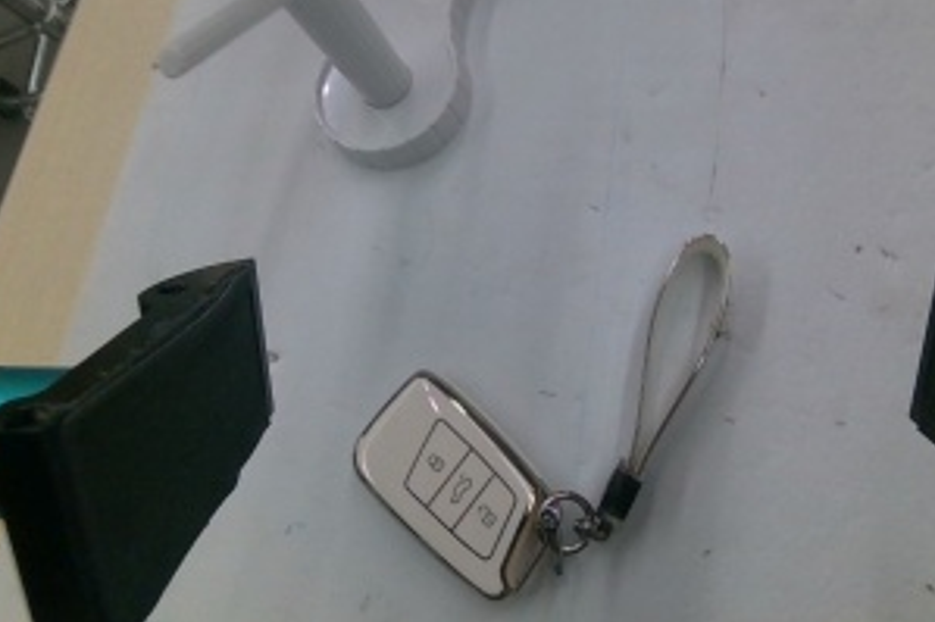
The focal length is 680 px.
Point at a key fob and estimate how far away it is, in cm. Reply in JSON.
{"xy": [442, 467], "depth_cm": 20.5}
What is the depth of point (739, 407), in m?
0.208
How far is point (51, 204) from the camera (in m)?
0.301
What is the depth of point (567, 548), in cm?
19.8
